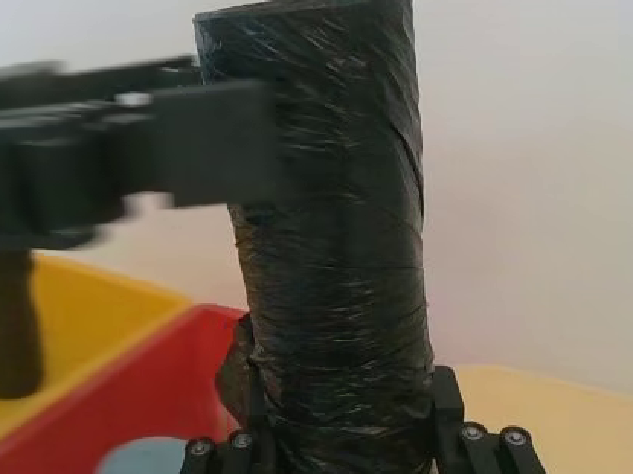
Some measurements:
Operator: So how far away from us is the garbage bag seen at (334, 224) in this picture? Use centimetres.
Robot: Its depth is about 12.9 centimetres.
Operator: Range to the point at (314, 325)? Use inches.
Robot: Approximately 5.5 inches.
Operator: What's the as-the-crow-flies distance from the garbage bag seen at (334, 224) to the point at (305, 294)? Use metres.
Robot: Roughly 0.019 metres in a straight line.
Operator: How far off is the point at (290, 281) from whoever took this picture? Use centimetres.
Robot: It's about 13.8 centimetres away.
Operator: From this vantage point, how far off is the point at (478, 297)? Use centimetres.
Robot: I'd estimate 46.0 centimetres.
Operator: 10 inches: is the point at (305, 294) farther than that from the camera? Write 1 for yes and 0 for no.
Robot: 0
